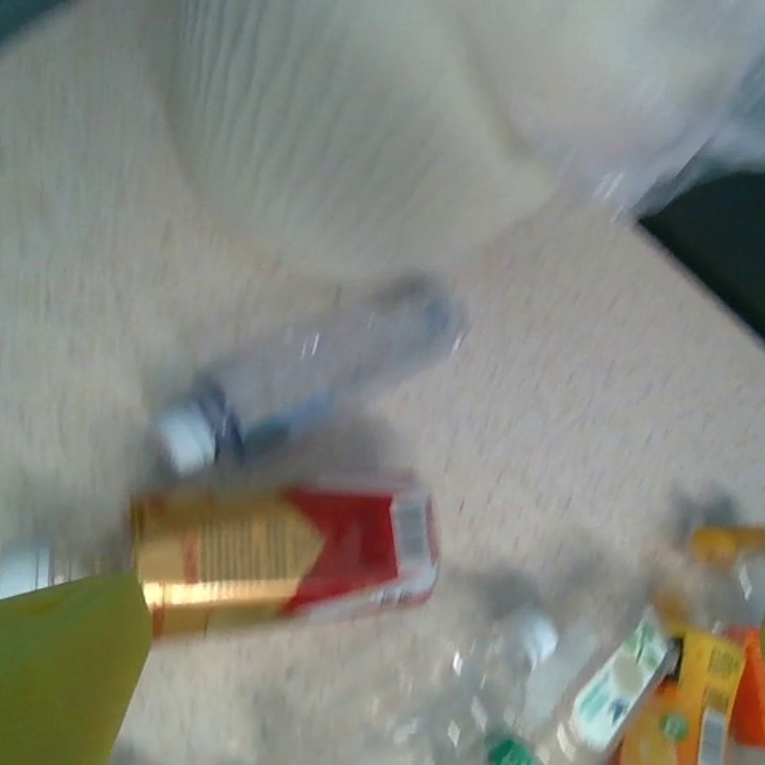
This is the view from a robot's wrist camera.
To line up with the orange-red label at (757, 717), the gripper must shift right.
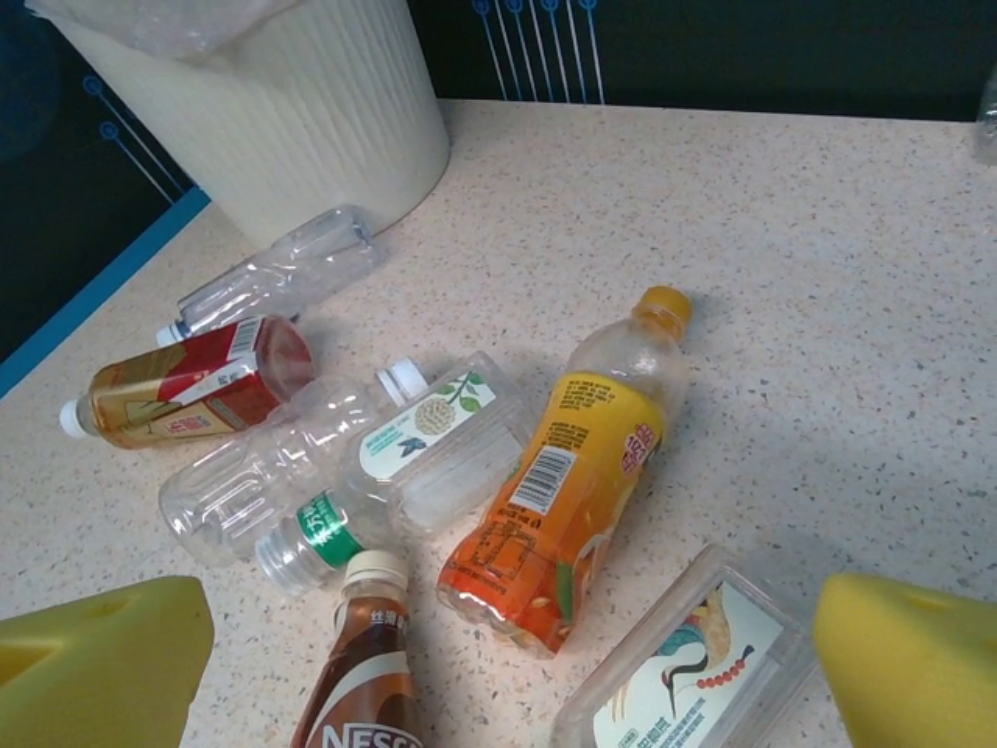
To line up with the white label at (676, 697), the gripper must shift right.
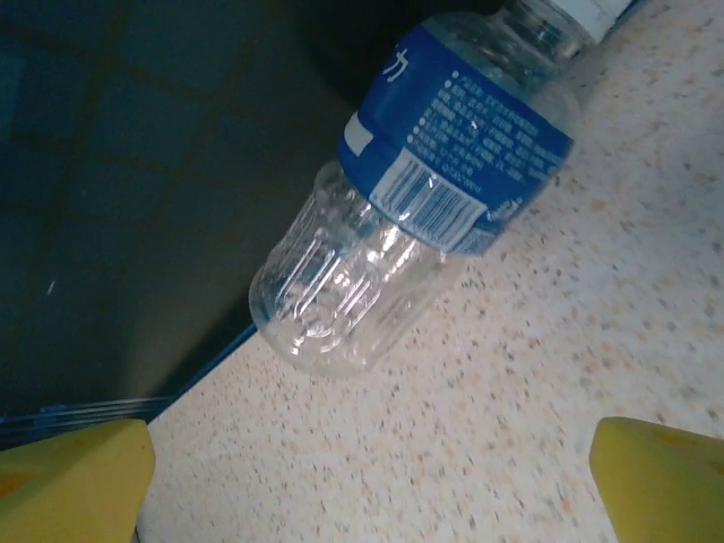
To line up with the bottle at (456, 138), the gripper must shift right.
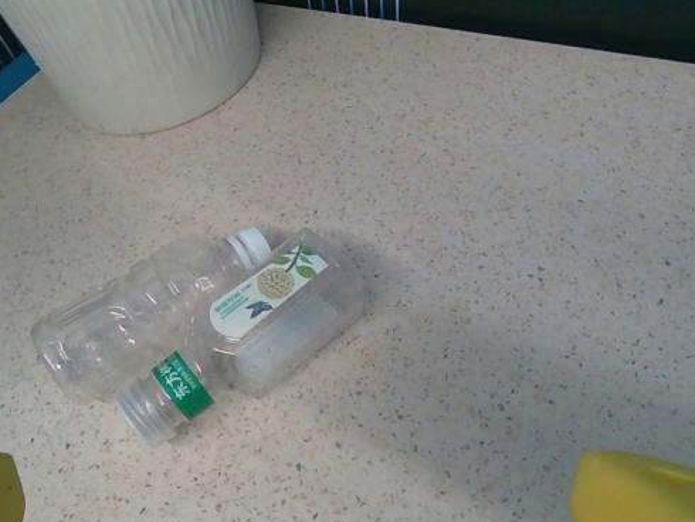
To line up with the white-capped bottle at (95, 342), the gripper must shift left.
